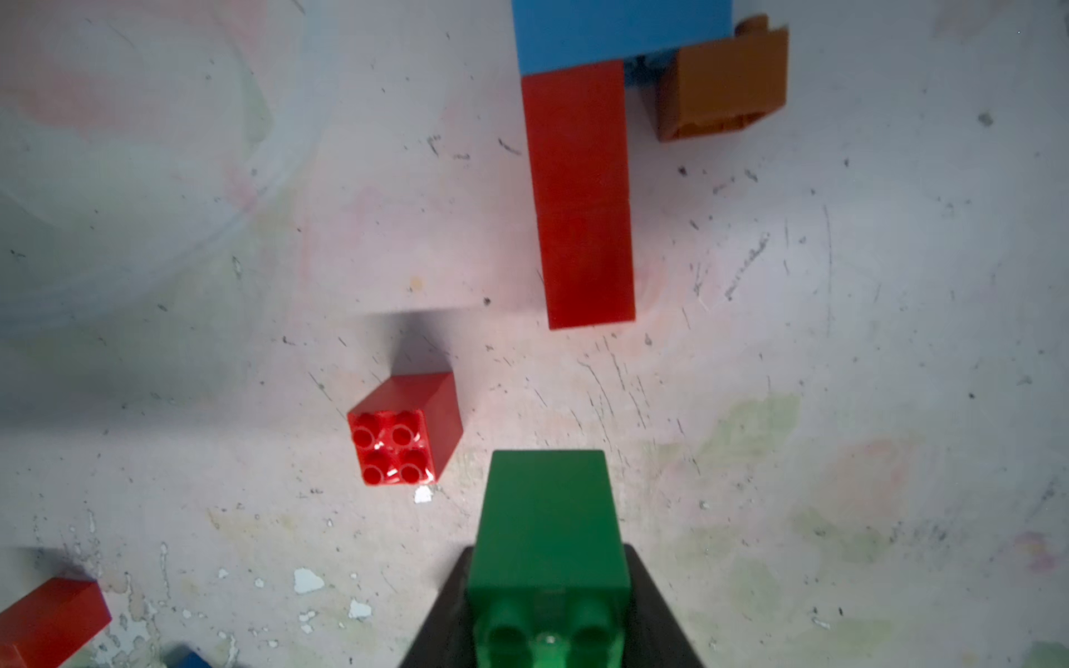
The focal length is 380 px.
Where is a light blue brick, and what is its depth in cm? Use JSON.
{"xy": [619, 34], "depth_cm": 11.6}
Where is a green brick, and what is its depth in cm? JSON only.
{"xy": [549, 521], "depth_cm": 8.3}
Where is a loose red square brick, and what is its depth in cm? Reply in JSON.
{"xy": [405, 428], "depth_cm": 14.8}
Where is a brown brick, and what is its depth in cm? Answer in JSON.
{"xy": [724, 80], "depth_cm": 11.6}
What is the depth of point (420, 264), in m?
0.17
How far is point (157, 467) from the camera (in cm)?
21.5
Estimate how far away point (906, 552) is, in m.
0.19
